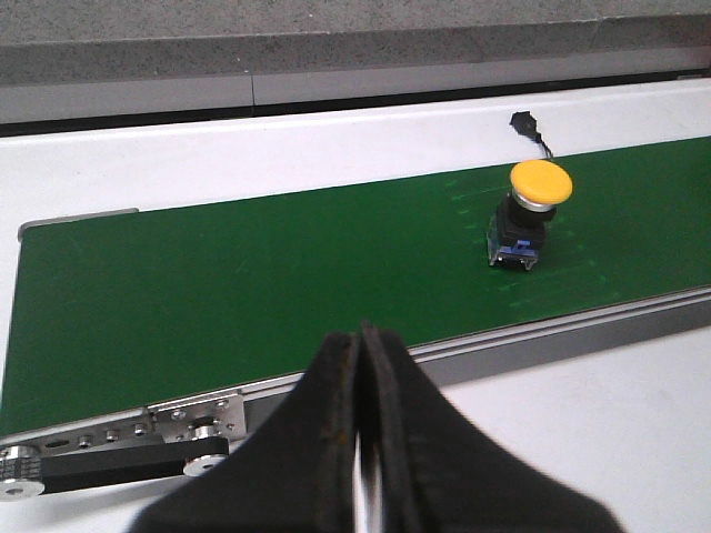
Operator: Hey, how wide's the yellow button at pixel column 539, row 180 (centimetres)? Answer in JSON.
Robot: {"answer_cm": 3.6}
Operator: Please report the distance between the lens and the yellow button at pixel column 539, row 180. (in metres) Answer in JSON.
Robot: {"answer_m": 0.335}
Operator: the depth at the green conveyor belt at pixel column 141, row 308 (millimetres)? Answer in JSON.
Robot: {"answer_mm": 344}
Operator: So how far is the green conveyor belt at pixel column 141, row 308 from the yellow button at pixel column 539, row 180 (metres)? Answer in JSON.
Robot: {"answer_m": 0.260}
